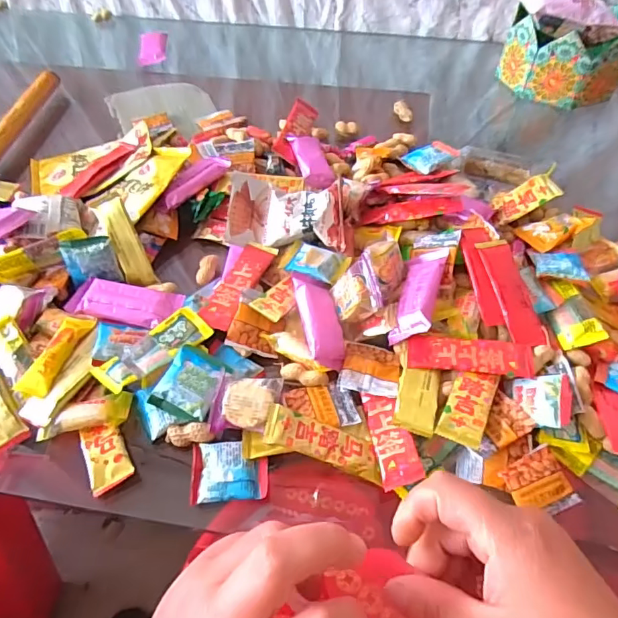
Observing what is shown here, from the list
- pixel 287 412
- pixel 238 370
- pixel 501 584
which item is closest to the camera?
pixel 501 584

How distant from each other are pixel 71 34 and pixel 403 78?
1.945 ft

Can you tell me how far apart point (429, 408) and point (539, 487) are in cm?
9.6

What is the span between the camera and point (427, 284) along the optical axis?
1.432 feet

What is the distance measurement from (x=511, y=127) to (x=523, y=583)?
0.832 meters

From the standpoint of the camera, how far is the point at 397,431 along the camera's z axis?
0.389 meters

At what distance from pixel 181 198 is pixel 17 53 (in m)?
0.652

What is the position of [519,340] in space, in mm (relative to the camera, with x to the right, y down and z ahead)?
(185, 28, 429)

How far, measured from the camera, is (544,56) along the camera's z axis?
2.085 feet

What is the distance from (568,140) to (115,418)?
2.917 feet

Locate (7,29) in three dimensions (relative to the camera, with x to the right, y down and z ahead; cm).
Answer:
(-53.2, -49.2, 86.3)

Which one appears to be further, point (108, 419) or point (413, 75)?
point (413, 75)

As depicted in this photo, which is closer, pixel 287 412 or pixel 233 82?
pixel 287 412

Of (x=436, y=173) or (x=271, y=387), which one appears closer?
(x=271, y=387)

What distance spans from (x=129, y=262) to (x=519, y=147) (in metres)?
0.739

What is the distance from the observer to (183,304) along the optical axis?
469 millimetres

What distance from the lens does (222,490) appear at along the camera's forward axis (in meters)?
0.370

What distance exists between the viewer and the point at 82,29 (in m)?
0.858

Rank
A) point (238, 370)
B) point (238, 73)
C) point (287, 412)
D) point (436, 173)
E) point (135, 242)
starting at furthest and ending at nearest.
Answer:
point (238, 73)
point (436, 173)
point (135, 242)
point (238, 370)
point (287, 412)

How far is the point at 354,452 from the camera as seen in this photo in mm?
381

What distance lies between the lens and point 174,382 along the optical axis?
15.93 inches

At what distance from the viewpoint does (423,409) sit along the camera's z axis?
393 millimetres

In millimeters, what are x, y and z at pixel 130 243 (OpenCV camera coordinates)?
(-176, -64, 481)
